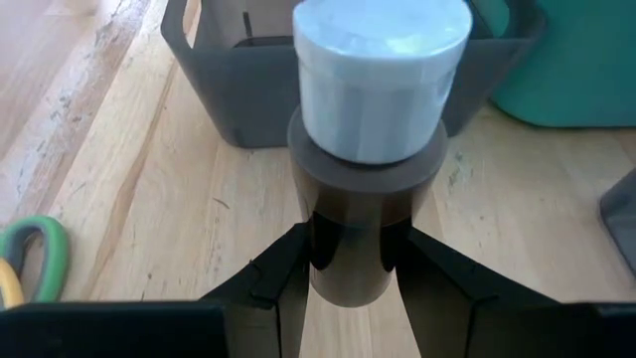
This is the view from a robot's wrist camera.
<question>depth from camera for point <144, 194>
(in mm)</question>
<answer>198 millimeters</answer>
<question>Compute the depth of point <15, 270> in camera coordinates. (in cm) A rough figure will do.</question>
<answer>17 centimeters</answer>
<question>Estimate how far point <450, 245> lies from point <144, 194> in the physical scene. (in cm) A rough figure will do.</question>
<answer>19 centimeters</answer>
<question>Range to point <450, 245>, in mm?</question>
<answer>183 millimeters</answer>
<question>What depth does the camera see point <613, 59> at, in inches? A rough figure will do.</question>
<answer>7 inches</answer>
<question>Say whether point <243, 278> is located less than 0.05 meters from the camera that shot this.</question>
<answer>no</answer>
